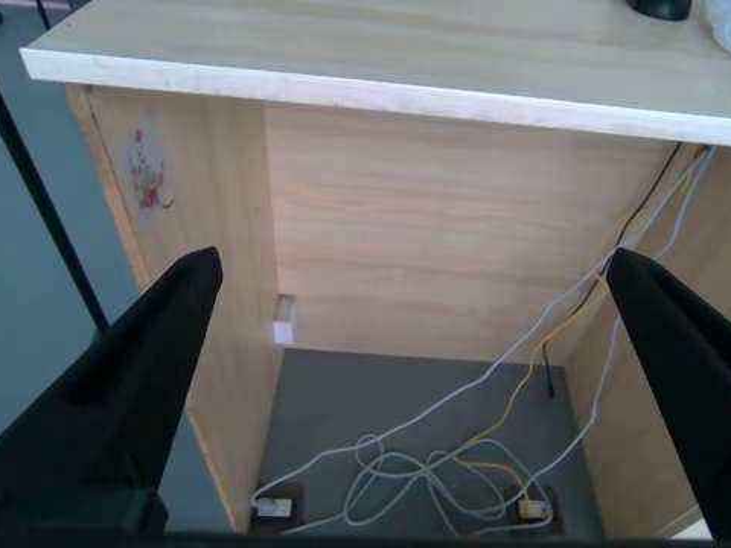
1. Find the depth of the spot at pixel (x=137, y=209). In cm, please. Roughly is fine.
39
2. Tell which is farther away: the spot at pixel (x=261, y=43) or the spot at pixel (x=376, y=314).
spot at pixel (x=376, y=314)
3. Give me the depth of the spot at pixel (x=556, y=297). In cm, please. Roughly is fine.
114
